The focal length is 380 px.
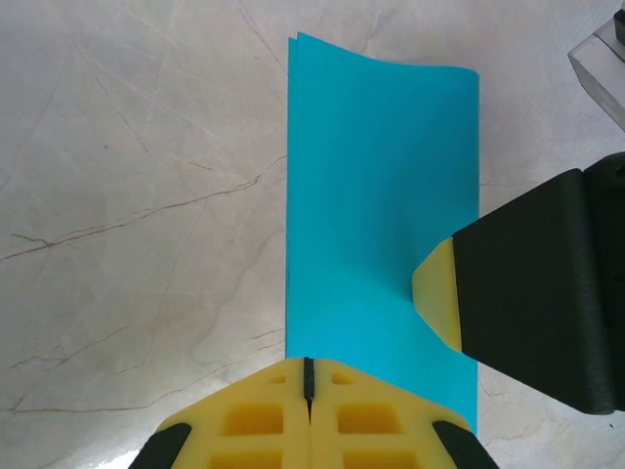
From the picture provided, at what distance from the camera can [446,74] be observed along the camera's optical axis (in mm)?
180

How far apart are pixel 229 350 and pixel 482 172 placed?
15.6cm

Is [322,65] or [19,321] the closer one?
[19,321]

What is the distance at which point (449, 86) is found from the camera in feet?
0.593

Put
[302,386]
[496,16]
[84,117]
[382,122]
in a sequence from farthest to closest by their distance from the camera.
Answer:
[496,16]
[382,122]
[84,117]
[302,386]

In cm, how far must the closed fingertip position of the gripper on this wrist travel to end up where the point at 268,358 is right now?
3.9

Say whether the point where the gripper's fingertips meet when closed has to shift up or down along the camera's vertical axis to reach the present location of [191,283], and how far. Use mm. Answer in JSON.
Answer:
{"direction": "up", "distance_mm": 21}

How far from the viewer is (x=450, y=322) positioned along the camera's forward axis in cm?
11.8

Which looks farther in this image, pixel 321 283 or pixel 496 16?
pixel 496 16

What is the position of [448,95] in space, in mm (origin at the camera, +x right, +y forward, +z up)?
(67, 180, 66)

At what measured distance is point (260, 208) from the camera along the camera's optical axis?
127mm

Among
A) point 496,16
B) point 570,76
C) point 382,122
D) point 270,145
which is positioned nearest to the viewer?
point 270,145

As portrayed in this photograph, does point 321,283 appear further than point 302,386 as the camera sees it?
Yes

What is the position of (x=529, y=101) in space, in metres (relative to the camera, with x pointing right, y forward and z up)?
(0.133, 0.226, 0.080)

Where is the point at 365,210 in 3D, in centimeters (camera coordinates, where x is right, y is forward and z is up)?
(2.2, 14.4, 0.9)

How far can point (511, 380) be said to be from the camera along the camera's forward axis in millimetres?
215

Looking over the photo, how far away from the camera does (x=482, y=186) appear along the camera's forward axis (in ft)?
0.651

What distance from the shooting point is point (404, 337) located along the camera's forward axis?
0.161 meters

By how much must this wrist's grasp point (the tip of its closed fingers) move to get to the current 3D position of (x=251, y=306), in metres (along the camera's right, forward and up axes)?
(-0.019, 0.032, 0.012)

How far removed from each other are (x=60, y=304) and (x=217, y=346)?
0.147 feet

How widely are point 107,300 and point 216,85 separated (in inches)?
2.76

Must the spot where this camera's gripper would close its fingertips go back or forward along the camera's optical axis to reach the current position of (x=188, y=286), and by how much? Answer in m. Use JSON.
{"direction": "forward", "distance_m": 0.021}

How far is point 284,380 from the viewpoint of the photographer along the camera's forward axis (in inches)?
3.10

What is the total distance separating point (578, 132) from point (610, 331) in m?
0.227

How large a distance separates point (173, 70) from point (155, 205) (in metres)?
0.040

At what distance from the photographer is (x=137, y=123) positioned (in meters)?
0.105

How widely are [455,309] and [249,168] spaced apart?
0.078 metres
